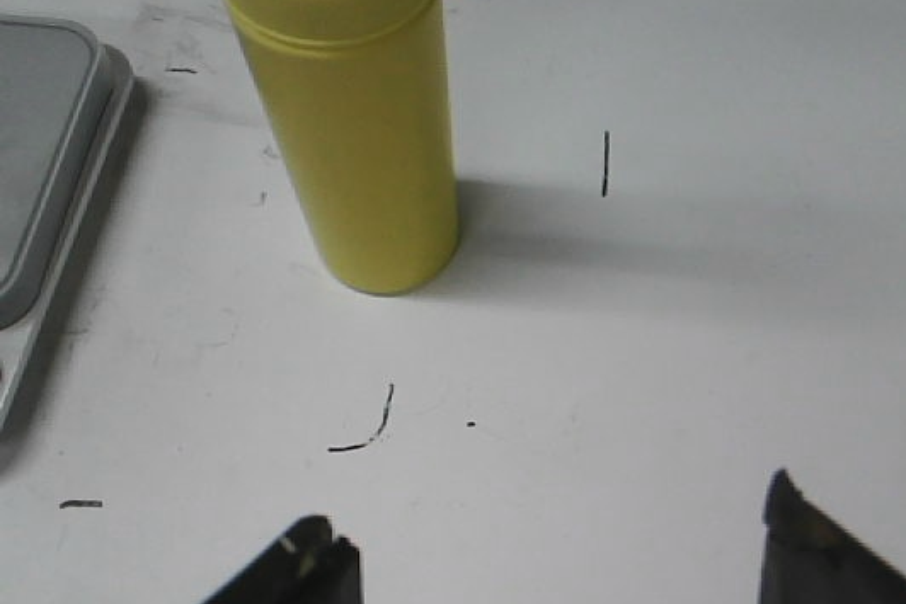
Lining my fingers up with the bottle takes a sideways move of 5.9cm left.
